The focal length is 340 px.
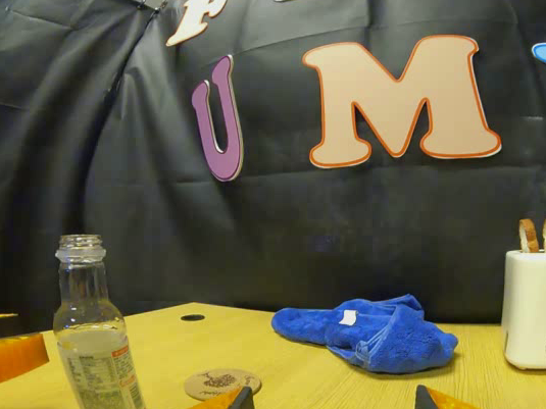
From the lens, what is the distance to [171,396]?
315 millimetres

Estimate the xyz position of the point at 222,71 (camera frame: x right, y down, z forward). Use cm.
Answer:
(-14.6, -39.9, 80.3)

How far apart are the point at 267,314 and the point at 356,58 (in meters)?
0.689

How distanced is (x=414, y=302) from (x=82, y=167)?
109.4 centimetres

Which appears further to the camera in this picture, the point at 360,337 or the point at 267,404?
the point at 360,337

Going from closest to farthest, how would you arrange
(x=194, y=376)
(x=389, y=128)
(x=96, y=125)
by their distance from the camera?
1. (x=194, y=376)
2. (x=389, y=128)
3. (x=96, y=125)

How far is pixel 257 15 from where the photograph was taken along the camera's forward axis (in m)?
0.811

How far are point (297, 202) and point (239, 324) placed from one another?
1.046ft

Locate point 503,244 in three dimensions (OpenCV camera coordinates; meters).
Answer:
(0.426, 0.072, 0.494)

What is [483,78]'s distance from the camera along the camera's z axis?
1.718 feet

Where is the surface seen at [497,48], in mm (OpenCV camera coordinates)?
(442, -410, 507)

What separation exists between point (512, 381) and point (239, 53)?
3.202ft

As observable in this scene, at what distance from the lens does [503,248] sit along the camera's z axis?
0.494m

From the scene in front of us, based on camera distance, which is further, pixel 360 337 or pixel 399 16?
pixel 399 16

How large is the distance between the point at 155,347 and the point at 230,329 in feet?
0.522

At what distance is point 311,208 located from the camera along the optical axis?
27.01 inches

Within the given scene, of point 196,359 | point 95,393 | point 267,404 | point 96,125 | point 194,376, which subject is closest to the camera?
point 95,393

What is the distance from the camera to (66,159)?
915mm

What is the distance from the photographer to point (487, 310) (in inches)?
20.00

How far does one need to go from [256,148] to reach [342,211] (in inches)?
10.30

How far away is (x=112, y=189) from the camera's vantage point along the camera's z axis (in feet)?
3.245

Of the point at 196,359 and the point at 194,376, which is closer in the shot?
the point at 194,376

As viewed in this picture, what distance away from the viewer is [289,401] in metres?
0.301
